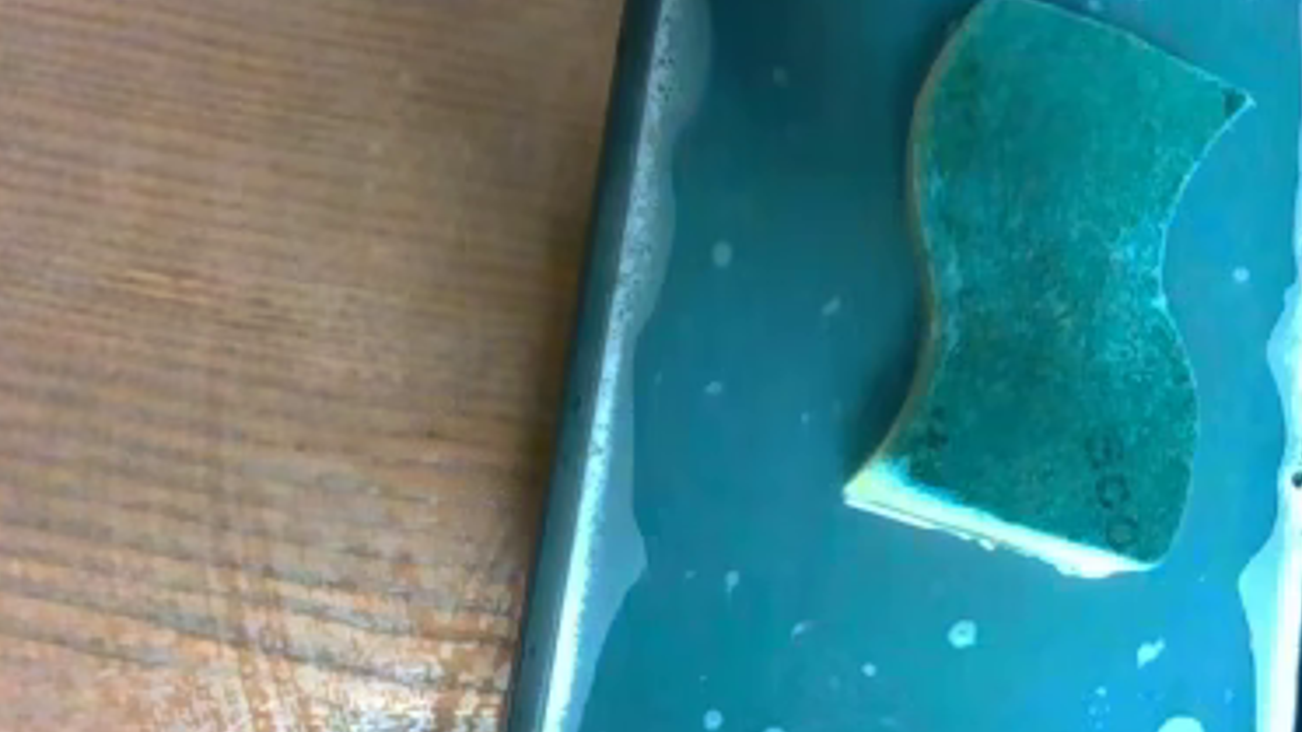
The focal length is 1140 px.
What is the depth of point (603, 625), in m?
0.246
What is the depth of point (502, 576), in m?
0.248
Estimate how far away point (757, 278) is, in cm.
26.0
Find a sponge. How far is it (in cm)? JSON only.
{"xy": [1037, 446], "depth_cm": 24.2}
